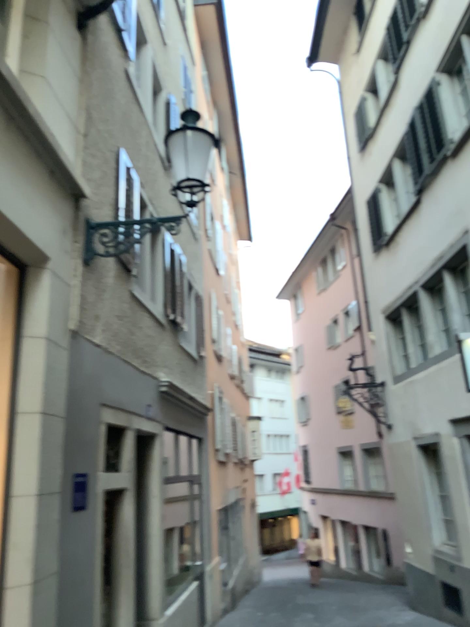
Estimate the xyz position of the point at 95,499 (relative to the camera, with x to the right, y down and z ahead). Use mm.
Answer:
(-1185, 1583, 4375)

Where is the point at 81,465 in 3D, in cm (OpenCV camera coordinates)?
(-124, 122, 414)

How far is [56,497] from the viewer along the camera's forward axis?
3672 millimetres

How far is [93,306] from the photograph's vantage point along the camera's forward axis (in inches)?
180

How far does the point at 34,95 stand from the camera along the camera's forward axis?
394 cm

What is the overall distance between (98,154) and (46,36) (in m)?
1.02

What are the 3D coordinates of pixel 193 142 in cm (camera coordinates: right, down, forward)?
(-37, -149, 456)

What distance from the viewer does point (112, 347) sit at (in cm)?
480

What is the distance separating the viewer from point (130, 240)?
15.7 ft

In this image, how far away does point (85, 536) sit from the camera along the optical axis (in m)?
4.12

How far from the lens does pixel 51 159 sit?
3955 mm

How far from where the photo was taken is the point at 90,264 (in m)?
4.57

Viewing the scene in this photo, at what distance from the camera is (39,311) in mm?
3719

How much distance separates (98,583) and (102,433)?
1209 mm
